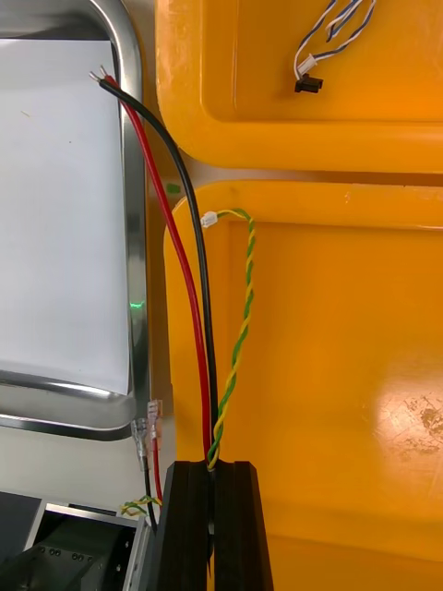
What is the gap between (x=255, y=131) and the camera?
12.5 centimetres

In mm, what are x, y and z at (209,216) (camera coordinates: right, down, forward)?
(-2, -30, 137)

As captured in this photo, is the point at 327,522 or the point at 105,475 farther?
the point at 105,475

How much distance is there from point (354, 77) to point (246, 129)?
3.32 inches

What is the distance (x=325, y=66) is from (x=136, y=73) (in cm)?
8.8

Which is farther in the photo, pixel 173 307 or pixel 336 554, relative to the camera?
pixel 336 554

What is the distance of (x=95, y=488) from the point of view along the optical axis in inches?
12.40

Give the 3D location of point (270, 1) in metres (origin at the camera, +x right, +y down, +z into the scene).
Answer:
(0.026, -0.133, 0.163)

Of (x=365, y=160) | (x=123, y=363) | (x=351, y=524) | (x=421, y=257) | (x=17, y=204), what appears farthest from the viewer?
(x=351, y=524)

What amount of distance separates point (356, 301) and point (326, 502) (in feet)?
0.554

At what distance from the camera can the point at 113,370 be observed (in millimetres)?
256

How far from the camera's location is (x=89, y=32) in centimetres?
17.2

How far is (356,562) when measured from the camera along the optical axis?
0.285m

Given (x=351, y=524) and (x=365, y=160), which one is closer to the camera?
(x=365, y=160)

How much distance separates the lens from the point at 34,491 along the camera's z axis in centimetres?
32.9

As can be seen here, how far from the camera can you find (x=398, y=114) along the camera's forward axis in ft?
0.568

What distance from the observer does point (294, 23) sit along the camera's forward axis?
165mm

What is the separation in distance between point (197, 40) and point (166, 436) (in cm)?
25.1

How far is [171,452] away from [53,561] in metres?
0.392

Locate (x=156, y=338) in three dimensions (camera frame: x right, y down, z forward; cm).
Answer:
(-3.8, 2.9, 24.4)

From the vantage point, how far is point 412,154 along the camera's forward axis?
12.2cm

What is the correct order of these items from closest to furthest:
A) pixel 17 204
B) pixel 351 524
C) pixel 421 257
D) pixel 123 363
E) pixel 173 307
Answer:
pixel 173 307, pixel 421 257, pixel 17 204, pixel 123 363, pixel 351 524

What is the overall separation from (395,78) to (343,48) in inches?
1.11
